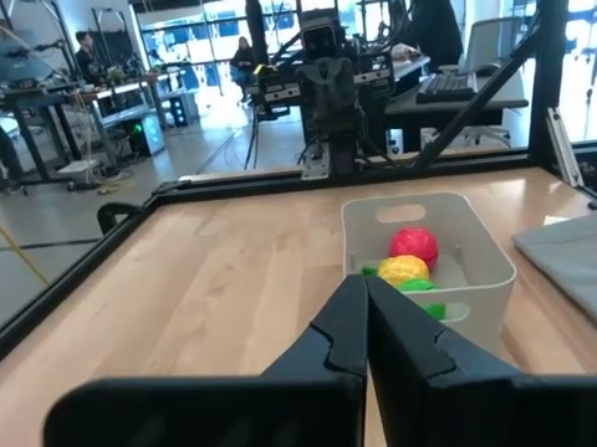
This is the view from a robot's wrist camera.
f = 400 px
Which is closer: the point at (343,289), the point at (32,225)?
The point at (343,289).
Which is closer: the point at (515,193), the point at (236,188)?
The point at (515,193).
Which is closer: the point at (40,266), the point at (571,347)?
The point at (571,347).
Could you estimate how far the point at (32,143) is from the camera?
160 inches.
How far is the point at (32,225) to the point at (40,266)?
35 inches.
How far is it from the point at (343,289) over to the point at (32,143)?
188 inches.
